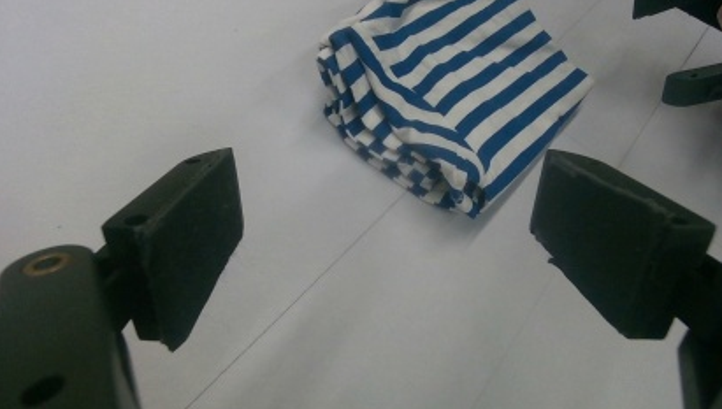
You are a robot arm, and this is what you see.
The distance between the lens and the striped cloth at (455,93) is 22 cm.
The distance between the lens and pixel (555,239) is 9 cm.
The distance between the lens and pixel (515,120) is 23 cm.
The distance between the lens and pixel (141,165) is 20 cm.
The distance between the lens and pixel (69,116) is 21 cm.
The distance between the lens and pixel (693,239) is 7 cm.
